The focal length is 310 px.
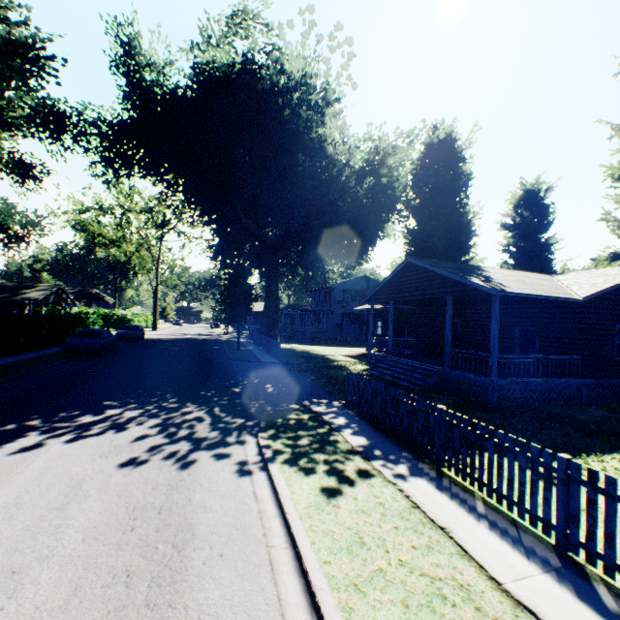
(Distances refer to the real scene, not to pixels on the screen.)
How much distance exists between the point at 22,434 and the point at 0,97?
26.9 meters

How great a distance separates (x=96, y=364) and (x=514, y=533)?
1918cm

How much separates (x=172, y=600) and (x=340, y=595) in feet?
5.82

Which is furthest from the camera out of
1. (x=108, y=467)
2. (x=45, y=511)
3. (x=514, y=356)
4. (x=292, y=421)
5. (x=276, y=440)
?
(x=514, y=356)

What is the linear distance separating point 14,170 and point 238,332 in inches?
818

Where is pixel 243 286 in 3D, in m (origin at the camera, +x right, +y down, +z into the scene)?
(-5.61, -2.00, 26.19)

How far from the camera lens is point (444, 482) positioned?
584 cm

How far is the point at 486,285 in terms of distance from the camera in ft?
39.8

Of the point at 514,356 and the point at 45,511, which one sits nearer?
the point at 45,511

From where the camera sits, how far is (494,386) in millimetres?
12062

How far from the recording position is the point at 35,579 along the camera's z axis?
11.2 feet

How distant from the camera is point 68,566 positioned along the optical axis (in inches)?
143

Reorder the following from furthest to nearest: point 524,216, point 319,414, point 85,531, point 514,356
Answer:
point 524,216 → point 514,356 → point 319,414 → point 85,531

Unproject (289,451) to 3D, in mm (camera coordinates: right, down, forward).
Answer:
(-459, 3126, 6828)

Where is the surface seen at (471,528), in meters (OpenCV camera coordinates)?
(2.37, 3.20, 4.55)

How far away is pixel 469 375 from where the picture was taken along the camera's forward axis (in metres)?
13.0

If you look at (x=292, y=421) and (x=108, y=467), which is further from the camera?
(x=292, y=421)

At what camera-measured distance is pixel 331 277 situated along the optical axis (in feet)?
254

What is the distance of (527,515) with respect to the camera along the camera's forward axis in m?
5.09

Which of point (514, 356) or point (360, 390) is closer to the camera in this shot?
point (360, 390)

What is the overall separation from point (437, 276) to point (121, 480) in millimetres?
14596

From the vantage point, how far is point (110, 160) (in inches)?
1008

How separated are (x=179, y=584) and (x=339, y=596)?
1.78m
